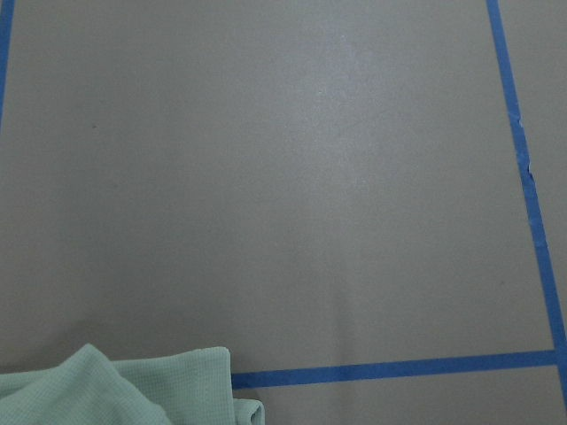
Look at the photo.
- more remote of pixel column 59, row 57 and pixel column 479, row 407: pixel column 59, row 57
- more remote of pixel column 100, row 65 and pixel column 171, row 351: pixel column 100, row 65
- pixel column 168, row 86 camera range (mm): 317
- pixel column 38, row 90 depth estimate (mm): 312
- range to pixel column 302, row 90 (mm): 320
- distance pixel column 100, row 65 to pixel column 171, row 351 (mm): 222
